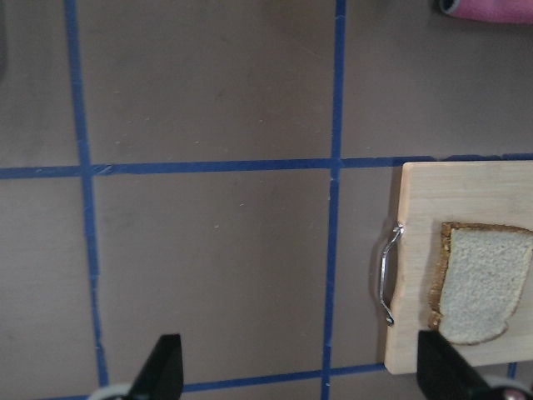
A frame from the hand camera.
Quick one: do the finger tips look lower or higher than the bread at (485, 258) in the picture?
lower
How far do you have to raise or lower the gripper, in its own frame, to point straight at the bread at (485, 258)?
down by 29 millimeters
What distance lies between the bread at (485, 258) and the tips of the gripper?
337 millimeters
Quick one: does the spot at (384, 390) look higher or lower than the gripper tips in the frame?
lower
